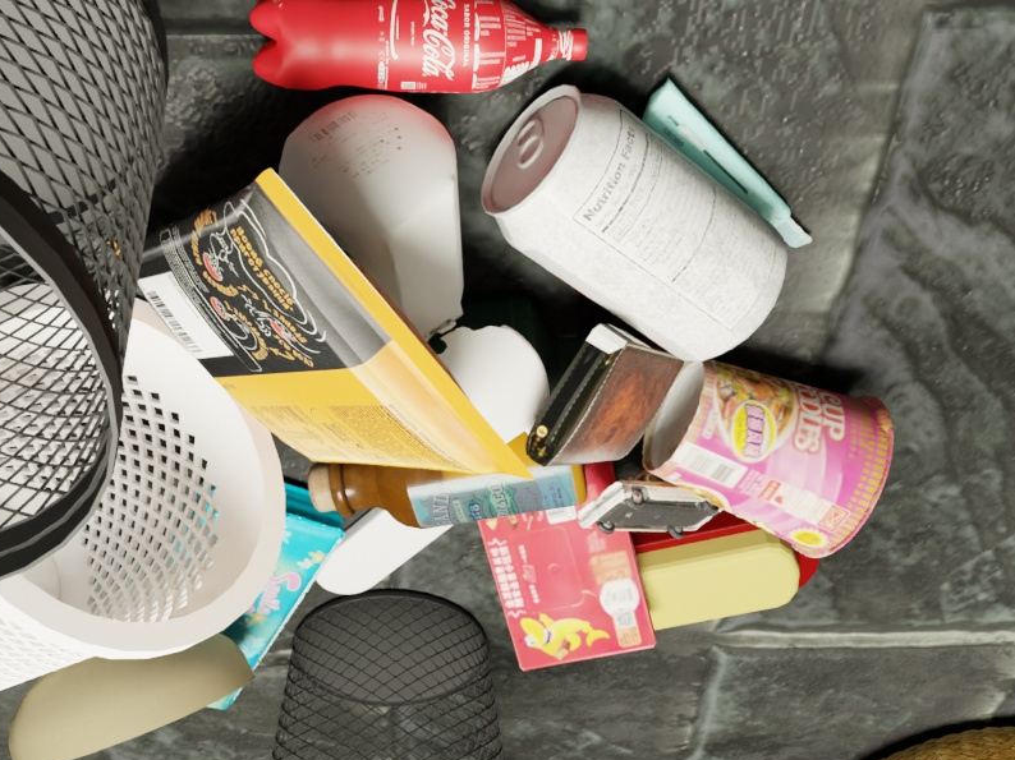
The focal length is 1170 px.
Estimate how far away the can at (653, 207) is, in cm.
55.1
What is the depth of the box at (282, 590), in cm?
78.6
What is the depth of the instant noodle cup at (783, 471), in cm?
65.6
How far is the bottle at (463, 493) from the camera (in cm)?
67.6
